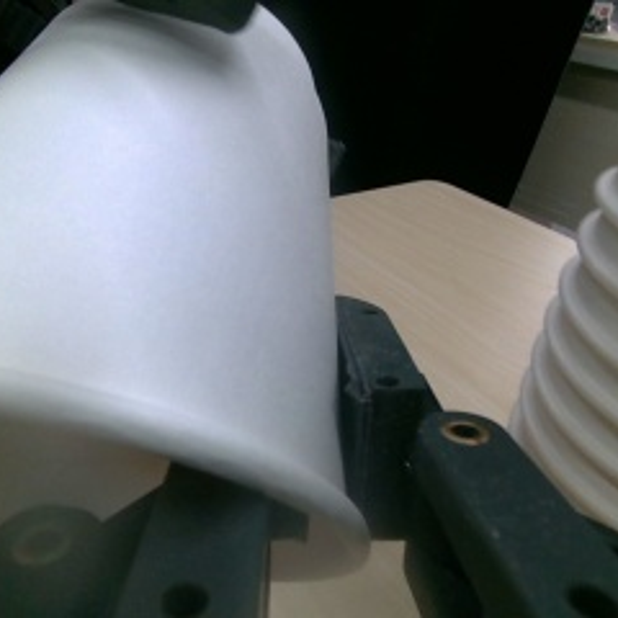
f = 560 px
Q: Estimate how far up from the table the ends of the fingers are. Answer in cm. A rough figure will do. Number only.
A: 16
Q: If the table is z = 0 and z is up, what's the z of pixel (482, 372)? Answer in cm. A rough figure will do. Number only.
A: 0
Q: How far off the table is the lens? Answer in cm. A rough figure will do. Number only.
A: 22
